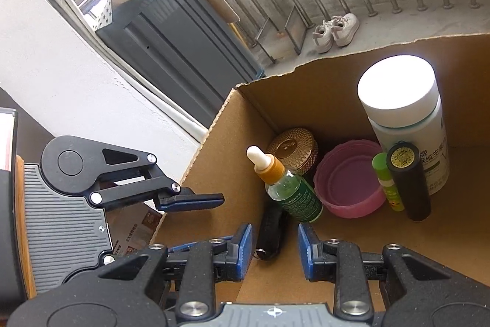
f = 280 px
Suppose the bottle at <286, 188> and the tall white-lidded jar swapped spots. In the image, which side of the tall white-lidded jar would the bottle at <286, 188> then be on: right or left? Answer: Right
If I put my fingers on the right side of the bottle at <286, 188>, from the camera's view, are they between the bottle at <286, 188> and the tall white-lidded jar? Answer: Yes
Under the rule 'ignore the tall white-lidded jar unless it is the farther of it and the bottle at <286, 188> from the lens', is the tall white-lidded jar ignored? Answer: Yes
